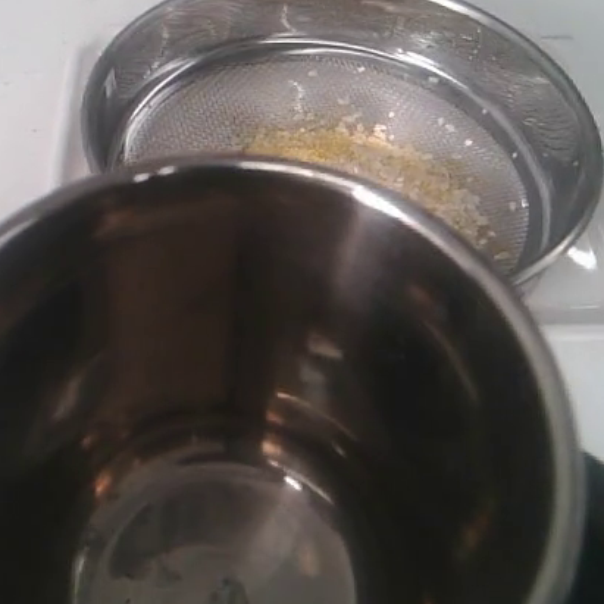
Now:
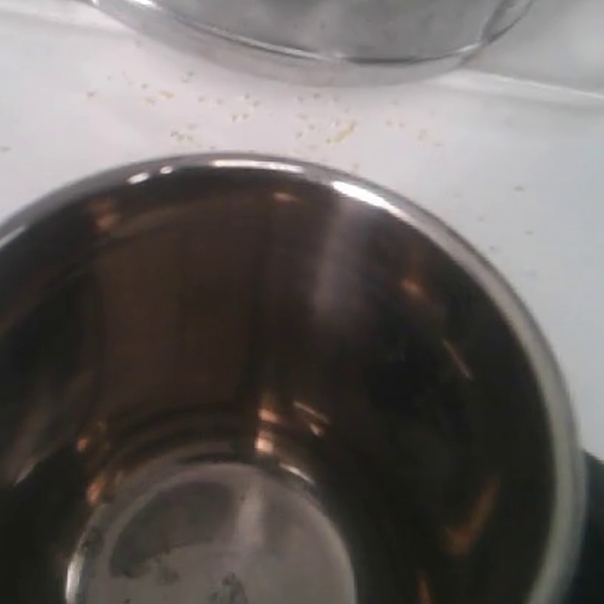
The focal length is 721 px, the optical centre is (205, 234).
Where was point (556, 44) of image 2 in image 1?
[585, 281]
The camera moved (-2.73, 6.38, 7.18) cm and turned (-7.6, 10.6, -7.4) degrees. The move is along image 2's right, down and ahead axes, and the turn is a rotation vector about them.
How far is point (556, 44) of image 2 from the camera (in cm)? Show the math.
Match in image 1: (585, 281)
Lens distortion: small
Without the rotation = (585, 281) rotated by (7.6, -10.6, 7.4) degrees = (425, 222)
Parallax in y = 222 - 44 = 178 px
Pixels from centre = 222 - 234 = -12 px
Depth = (focal length × move down - pixels from centre × move ahead) / parallax = (721 × 6.38 - (-12) × 7.18) / 178 = (4599.98 - (-86.16)) / 178 = 4686.14 / 178 = 26.3 cm
